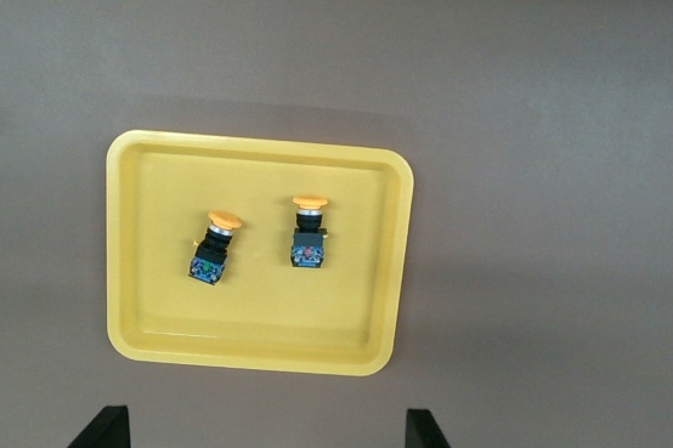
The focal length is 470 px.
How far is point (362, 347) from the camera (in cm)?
58.9
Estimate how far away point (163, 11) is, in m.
0.508
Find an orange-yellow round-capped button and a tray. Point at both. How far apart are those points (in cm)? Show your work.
Orange-yellow round-capped button: at (224, 220), depth ≈ 54.2 cm
Tray: at (275, 315), depth ≈ 57.8 cm
Gap across the image ≈ 12.7 cm
Depth gap = 57.8 − 54.2 = 3.6 cm
Distance = √(gap across the image² + depth gap²) = √(12.7² + 3.6²) = 13.2 cm
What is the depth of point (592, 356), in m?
0.591
